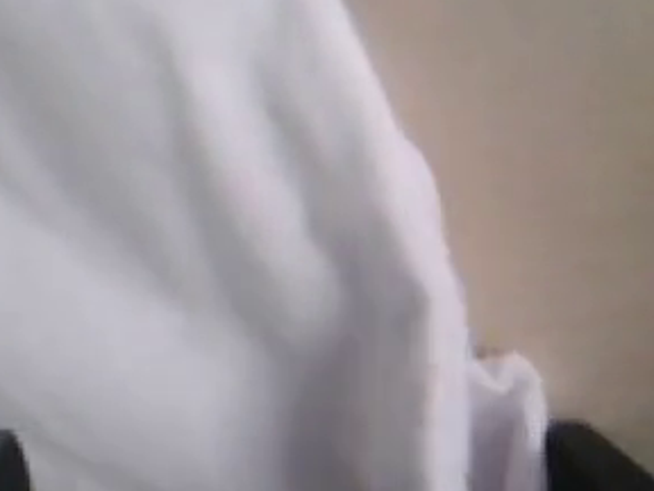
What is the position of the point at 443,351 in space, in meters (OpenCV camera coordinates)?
(0.013, 0.011, 0.123)

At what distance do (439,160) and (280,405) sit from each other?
43 mm

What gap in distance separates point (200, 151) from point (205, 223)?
10 mm

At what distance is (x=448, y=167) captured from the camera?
0.391 feet

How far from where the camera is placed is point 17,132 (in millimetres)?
153

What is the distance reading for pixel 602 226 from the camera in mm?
112

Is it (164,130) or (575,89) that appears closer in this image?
(575,89)

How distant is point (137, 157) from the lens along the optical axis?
0.140 metres

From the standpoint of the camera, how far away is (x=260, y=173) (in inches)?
5.12

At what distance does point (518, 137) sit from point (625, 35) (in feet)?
0.050

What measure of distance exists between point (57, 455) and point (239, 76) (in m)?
0.076

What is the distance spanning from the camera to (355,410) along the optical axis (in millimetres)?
136

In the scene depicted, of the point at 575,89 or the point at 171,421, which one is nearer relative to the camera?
the point at 575,89

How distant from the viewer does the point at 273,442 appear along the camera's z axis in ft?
0.485

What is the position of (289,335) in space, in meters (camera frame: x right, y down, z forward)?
(-0.005, 0.011, 0.139)

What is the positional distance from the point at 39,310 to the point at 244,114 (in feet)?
0.179

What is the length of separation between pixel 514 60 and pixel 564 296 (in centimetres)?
2.5

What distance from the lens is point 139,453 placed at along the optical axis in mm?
161

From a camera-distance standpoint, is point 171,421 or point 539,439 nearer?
point 539,439

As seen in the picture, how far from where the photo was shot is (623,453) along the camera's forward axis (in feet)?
0.367

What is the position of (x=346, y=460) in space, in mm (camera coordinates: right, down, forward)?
(2, 27, 140)
